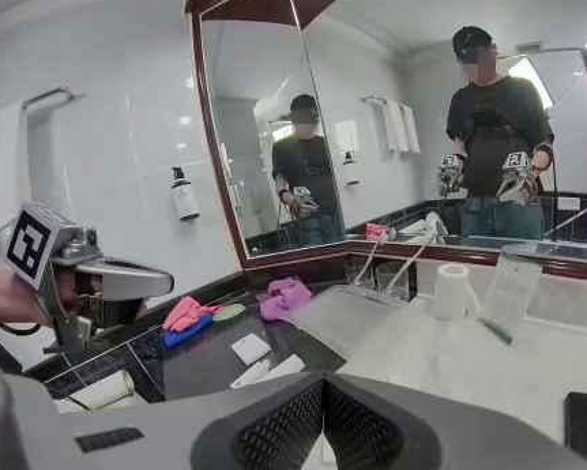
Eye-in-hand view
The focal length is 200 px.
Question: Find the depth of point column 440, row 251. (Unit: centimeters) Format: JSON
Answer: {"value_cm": 38.1}

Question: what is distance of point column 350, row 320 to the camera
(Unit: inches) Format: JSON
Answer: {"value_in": 14.7}

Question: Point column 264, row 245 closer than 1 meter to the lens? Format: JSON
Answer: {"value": true}

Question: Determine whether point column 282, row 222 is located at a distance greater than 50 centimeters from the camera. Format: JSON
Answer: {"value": true}

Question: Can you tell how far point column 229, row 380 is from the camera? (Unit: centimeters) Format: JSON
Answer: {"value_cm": 33.9}

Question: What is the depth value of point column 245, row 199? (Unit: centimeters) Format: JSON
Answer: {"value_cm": 72.4}

